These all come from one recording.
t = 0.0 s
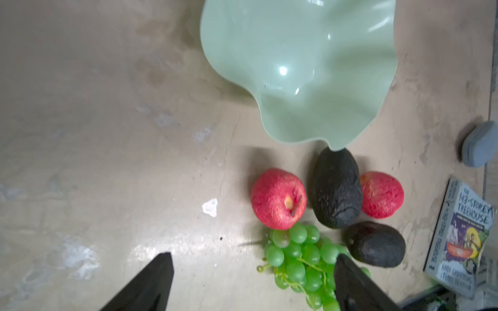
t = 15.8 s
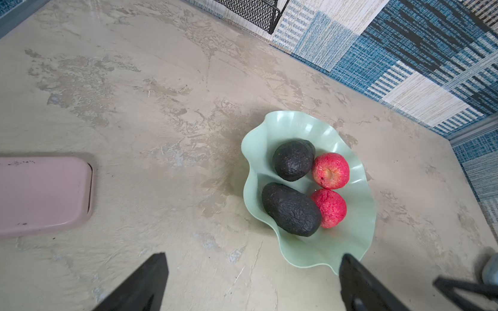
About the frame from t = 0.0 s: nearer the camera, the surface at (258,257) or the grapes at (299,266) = The grapes at (299,266)
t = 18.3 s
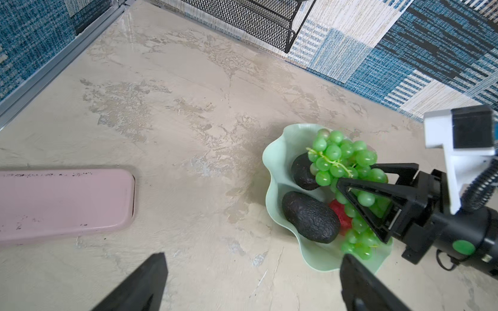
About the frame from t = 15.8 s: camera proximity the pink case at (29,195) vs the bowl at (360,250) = The pink case
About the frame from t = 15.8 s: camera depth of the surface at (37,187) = 194 mm
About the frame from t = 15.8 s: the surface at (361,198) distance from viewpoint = 326 mm
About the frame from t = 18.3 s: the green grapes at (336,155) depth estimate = 265 mm
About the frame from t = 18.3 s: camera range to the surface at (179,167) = 310 mm
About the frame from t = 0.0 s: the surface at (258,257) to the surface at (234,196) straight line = 76 mm
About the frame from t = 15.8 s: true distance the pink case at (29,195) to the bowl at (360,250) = 372 mm
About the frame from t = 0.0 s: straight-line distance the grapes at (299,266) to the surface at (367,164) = 199 mm
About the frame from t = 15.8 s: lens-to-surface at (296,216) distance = 269 mm
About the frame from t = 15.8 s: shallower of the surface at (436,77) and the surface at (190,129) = The surface at (190,129)
